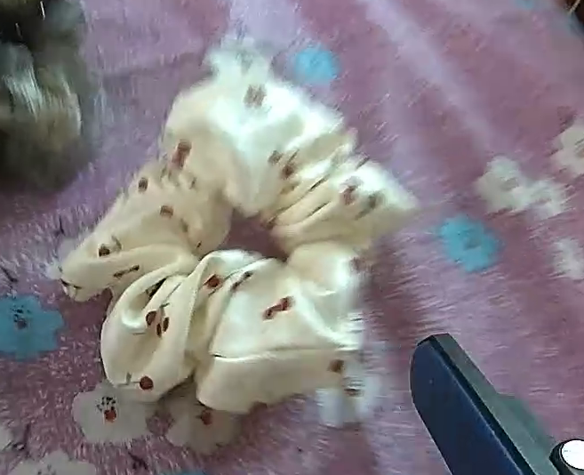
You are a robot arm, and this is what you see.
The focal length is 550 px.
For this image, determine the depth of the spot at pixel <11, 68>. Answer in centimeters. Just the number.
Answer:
13.0
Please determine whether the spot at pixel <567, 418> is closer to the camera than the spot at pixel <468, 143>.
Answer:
yes
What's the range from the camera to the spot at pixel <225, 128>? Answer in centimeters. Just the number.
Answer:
12.8
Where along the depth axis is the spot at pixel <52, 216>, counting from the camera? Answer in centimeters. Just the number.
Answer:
15.5
